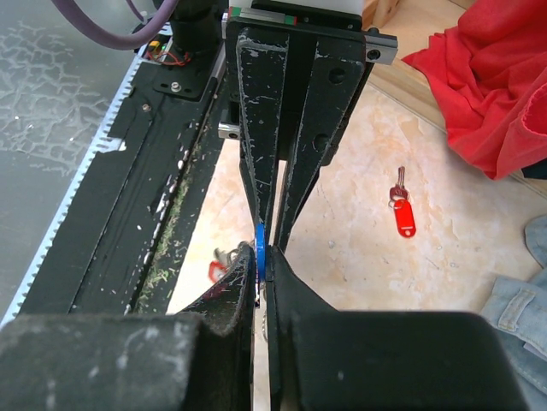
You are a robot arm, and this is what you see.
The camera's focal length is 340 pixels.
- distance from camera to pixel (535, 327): 0.302m
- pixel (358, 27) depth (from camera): 0.146m
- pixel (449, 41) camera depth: 0.445m
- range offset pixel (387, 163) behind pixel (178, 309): 0.068m
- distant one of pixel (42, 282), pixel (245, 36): Pixel (42, 282)
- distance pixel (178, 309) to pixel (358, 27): 0.328m
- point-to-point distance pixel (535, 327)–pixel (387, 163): 0.234m
